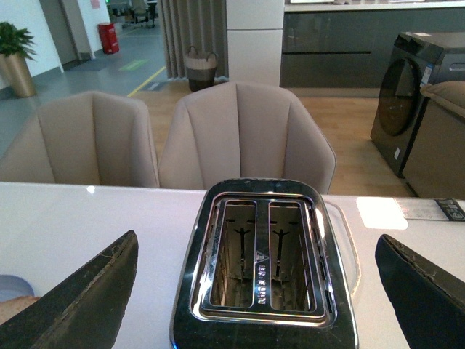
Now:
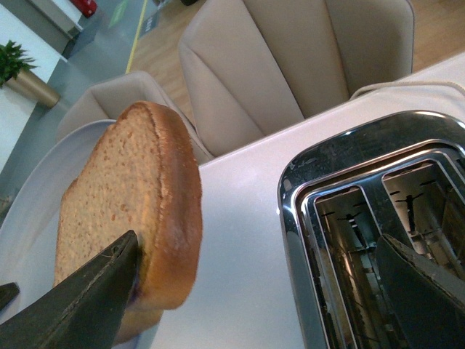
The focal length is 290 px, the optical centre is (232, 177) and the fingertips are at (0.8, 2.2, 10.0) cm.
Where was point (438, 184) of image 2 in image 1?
[298, 228]
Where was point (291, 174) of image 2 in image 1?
[220, 185]
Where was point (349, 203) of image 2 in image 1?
[245, 218]
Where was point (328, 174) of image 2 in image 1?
[241, 192]
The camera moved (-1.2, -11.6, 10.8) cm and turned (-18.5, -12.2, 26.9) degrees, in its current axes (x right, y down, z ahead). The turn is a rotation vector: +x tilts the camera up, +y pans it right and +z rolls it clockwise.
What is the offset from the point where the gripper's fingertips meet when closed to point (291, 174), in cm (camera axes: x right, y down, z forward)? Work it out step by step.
Match in image 1: (220, 185)
Lens distortion: small
Without the rotation = (220, 185) rotated by (18.5, 12.2, -26.9) degrees = (264, 81)
Disparity in y = 81 - 174 = -93 px
Pixels from centre = 81 - 177 = -96 px
Depth = (focal length * move down - pixels from centre * move ahead) / disparity = (290 * (-11.6) - (-96) * 10.8) / (-93) = (-3364 - (-1036.8)) / (-93) = -2327.2 / (-93) = 25.0 cm
Right of the camera = (x - centre x) * depth / focal length = (291 - 232) * 25.0 / 290 = 5.1 cm
Down from the camera = (y - centre y) * depth / focal length = (174 - 177) * 25.0 / 290 = -0.3 cm
Offset = (right, down, depth) - fingertips = (5.1, -0.3, 25.0) - (0.8, 2.2, 10.0) = (4.3, -2.5, 15.0) cm
Between the fingers? no
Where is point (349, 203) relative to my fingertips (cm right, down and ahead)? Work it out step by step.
Match in image 1: (245, 218)
Lens distortion: small
Without the rotation = (245, 218) rotated by (18.5, 12.2, -26.9) degrees = (303, 100)
Disparity in y = 100 - 203 = -103 px
Pixels from centre = 100 - 177 = -77 px
Depth = (focal length * move down - pixels from centre * move ahead) / disparity = (290 * (-11.6) - (-77) * 10.8) / (-103) = (-3364 - (-831.6)) / (-103) = -2532.4 / (-103) = 24.6 cm
Right of the camera = (x - centre x) * depth / focal length = (349 - 232) * 24.6 / 290 = 9.9 cm
Down from the camera = (y - centre y) * depth / focal length = (203 - 177) * 24.6 / 290 = 2.2 cm
Offset = (right, down, depth) - fingertips = (9.9, 2.2, 24.6) - (0.8, 2.2, 10.0) = (9.1, 0.0, 14.6) cm
Between the fingers? no
